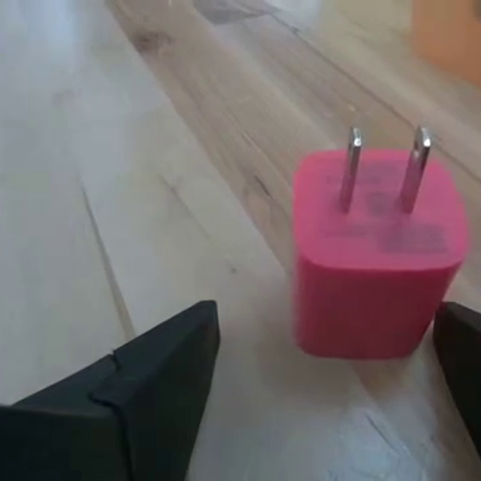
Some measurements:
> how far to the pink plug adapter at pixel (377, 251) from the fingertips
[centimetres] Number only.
3.5
